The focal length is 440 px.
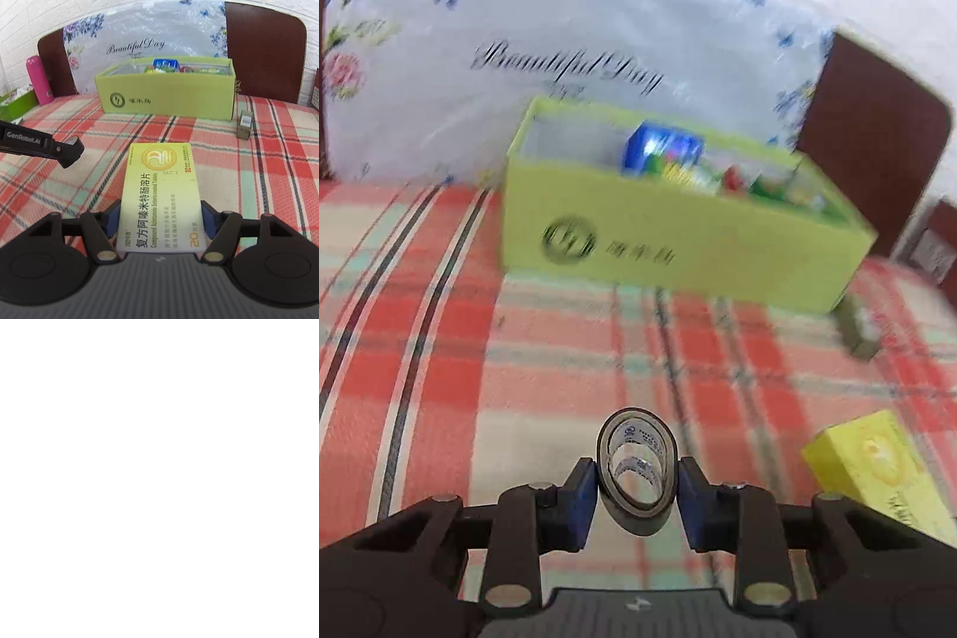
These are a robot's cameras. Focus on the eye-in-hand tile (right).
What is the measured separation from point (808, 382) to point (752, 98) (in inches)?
10.95

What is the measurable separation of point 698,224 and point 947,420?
27.7 cm

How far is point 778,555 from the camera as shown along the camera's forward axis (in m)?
0.068

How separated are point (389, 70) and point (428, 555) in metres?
0.417

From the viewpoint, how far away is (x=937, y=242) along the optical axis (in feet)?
1.624

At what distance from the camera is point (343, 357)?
8.43 inches

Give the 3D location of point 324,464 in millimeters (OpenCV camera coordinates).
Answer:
(-155, 68, 167)

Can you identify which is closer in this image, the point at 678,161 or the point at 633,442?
the point at 633,442

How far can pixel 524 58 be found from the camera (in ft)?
1.097

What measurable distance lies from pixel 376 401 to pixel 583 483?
14.9 cm

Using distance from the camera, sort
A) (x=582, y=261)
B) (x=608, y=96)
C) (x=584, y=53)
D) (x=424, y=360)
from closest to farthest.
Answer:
1. (x=424, y=360)
2. (x=582, y=261)
3. (x=584, y=53)
4. (x=608, y=96)

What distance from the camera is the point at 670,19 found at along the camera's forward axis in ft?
1.072

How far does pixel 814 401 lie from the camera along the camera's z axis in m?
0.283

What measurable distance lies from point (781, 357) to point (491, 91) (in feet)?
1.113

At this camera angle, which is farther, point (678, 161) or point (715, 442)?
point (678, 161)

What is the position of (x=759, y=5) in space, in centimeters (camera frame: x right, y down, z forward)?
(11.1, -29.6, 32.2)

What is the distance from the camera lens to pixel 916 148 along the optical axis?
426 millimetres

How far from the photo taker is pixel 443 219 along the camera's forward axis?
337 mm

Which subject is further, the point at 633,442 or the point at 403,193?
the point at 403,193

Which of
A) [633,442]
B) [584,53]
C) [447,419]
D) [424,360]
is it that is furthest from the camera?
[584,53]

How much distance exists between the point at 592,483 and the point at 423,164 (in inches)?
15.15

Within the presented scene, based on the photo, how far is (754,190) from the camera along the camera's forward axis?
0.345m

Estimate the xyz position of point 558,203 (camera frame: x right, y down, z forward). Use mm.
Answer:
(-50, -74, 270)
